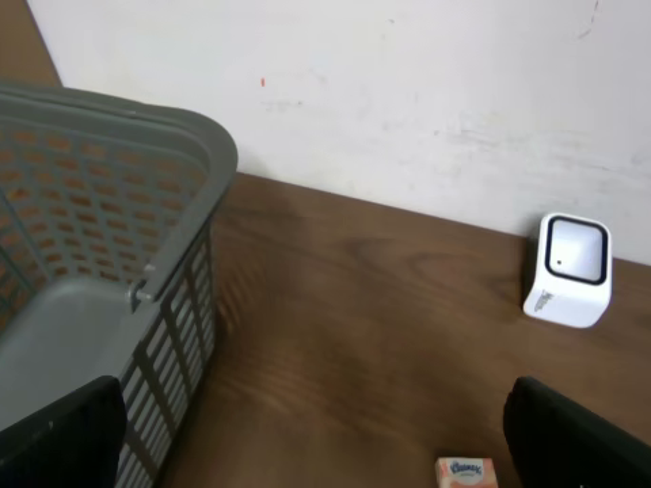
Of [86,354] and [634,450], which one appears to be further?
[86,354]

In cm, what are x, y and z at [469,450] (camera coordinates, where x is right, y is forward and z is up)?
(15.1, 46.4, -21.7)

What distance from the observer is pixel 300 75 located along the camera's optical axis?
57.4 cm

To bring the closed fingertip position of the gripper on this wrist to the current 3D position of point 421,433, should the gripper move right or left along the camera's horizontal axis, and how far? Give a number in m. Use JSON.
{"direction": "right", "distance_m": 0.106}

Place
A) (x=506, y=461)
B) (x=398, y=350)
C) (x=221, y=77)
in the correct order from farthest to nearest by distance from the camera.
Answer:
(x=221, y=77) → (x=398, y=350) → (x=506, y=461)

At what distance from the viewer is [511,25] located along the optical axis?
463 millimetres

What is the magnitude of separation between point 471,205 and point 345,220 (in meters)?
0.187

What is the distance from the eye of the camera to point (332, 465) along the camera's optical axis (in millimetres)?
444

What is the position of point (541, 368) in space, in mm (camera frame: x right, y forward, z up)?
(258, 531, -149)

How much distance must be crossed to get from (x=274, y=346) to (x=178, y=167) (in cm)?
24.7

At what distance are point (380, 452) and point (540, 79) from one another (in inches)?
17.39

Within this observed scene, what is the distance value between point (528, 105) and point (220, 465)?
524 millimetres

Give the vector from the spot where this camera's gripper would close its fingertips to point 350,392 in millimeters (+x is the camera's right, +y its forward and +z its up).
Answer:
(32, 400, -133)

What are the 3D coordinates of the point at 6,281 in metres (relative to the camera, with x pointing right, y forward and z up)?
(-0.363, 0.484, -0.042)

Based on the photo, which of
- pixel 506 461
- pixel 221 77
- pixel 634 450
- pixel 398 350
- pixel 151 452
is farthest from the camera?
pixel 221 77

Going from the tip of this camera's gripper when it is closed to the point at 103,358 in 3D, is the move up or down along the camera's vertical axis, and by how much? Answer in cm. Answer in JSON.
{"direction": "down", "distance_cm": 2.6}

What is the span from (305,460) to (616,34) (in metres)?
0.530

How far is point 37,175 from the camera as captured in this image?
42.8 cm

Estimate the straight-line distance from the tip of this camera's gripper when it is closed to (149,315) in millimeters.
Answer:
174

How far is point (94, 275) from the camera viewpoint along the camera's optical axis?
55.1 cm

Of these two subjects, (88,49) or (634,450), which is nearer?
(634,450)

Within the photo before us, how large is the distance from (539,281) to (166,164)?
1.457ft

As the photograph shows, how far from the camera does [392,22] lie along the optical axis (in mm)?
494

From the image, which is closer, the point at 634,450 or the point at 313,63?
the point at 634,450

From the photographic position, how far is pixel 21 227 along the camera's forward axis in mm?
472

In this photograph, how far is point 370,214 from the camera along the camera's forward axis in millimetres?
682

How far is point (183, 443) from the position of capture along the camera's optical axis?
446 millimetres
